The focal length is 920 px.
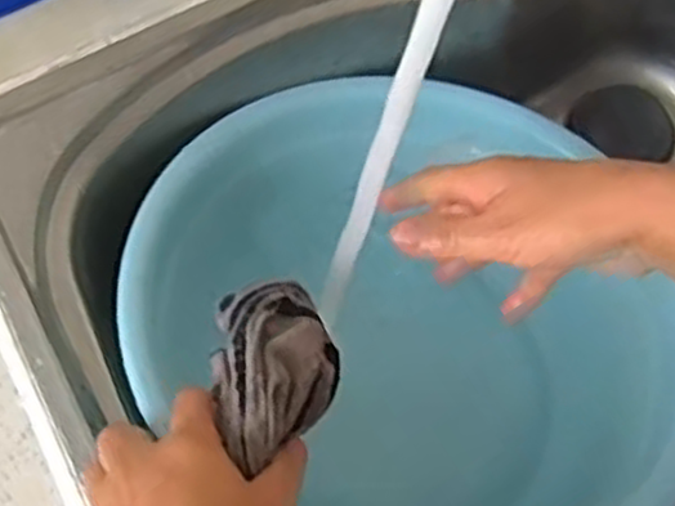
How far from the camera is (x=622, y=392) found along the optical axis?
61.3cm

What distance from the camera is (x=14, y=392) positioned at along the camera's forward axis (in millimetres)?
496

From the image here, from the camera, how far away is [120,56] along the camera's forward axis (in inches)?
21.89

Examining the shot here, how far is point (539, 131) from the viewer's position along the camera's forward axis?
63.3 cm

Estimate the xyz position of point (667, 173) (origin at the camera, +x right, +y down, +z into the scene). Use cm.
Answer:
(13.9, -3.5, 39.0)

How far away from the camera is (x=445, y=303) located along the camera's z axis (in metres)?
0.666

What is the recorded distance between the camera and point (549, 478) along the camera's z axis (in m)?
0.599

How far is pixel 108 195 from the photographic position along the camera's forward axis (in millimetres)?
553

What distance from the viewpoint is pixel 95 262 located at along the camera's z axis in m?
0.543

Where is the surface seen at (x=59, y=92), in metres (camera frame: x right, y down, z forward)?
(-0.168, -0.099, 0.547)

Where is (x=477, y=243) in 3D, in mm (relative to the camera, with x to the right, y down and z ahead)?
(65, -6, 430)

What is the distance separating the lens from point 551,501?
580 millimetres
